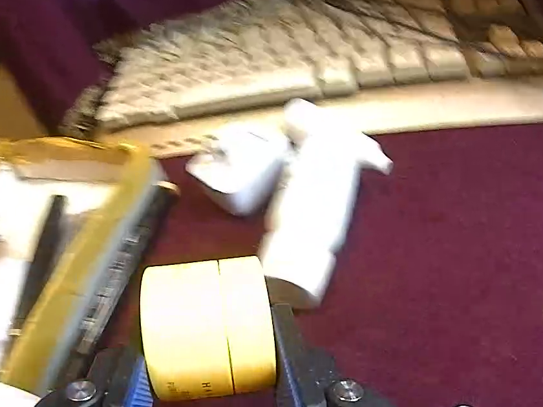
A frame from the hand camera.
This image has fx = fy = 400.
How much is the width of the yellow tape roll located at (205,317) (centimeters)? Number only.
3.2
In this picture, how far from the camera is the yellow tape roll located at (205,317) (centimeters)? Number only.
9.5
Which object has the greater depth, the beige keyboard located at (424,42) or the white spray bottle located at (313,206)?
beige keyboard
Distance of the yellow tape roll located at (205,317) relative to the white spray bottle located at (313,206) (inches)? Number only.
3.6
